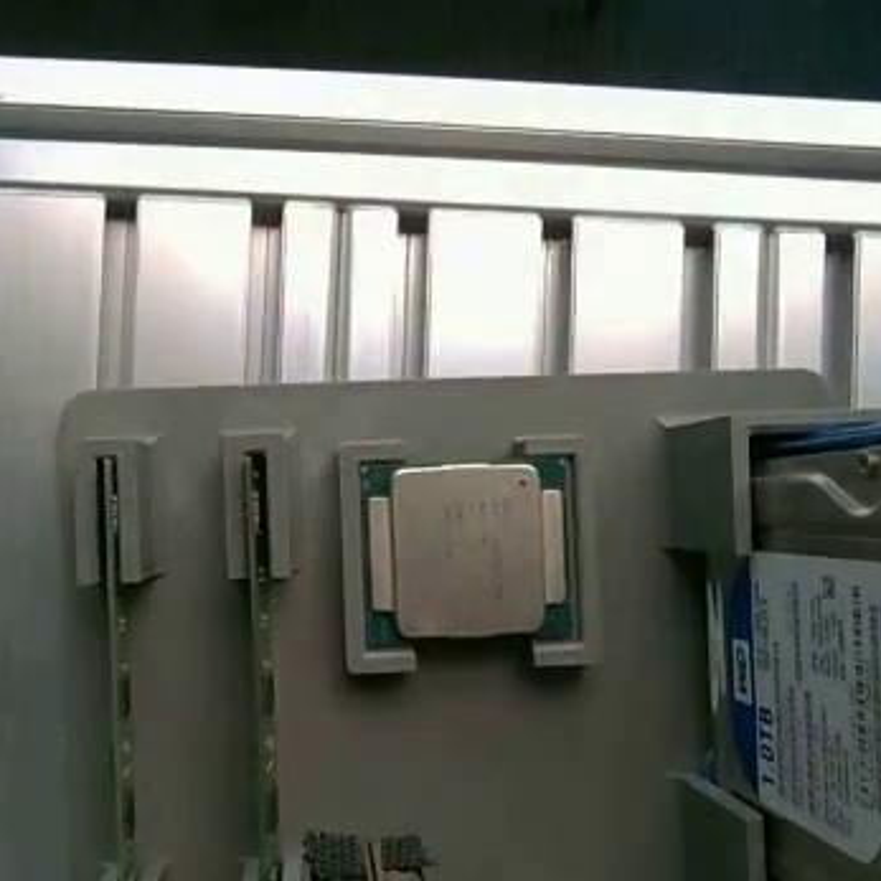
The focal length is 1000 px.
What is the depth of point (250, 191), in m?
0.28
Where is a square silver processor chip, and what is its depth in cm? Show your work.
Location: (468, 521)
Edge pixels: (465, 465), (471, 635)
Span in pixels = √((471 − 465)² + (635 − 465)²) = 170 px
Actual span ≈ 4.2 cm
Distance from the camera = focal length × actual span / span in pixels = 1000 × 4.2 / 170 = 24.7 cm
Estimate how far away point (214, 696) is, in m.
0.26
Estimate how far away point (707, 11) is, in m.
1.16
